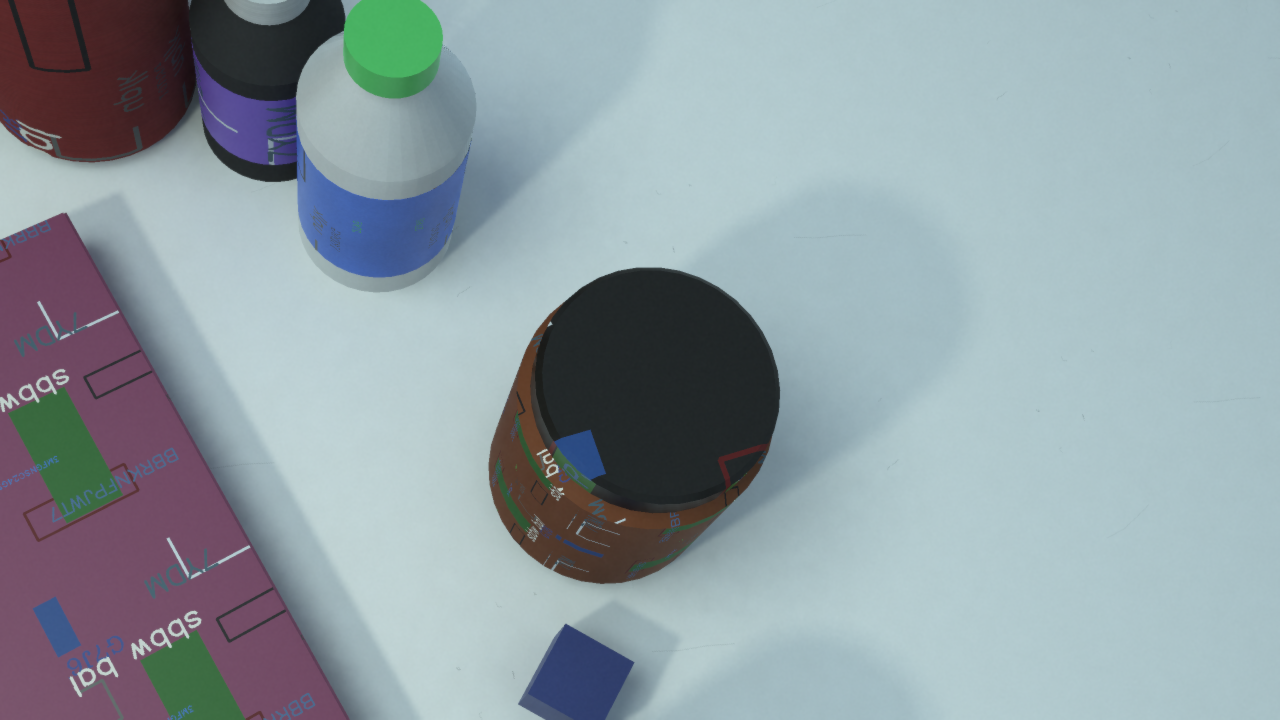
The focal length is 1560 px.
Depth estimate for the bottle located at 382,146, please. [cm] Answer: 49.9 cm
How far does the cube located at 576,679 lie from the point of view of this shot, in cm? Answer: 53.4 cm
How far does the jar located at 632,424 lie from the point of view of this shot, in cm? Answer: 48.0 cm
